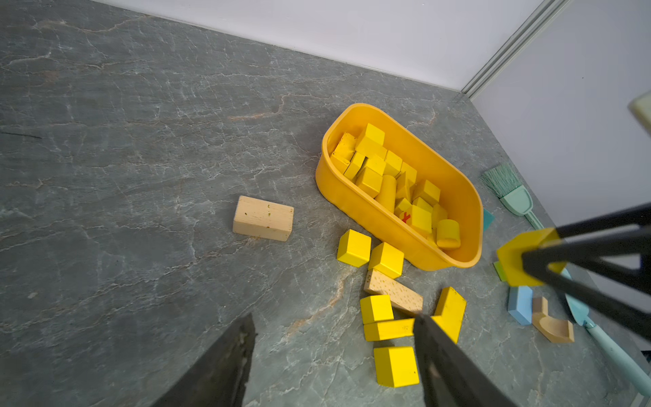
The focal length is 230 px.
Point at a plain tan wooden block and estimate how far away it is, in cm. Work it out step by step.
Position in the image: (263, 219)
Endpoints: (235, 213), (292, 225)
Size in the image = sqrt((292 - 235)**2 + (225 - 213)**2) = 58 px
Real size ~ 5.9 cm
Depth = focal length * real size / size in the image = 230 * 5.9 / 58 = 23.4 cm
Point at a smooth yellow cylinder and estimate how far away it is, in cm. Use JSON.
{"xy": [385, 197], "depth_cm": 32.7}
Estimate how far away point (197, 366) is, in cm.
6.7
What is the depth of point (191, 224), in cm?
24.1
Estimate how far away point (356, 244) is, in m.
0.27
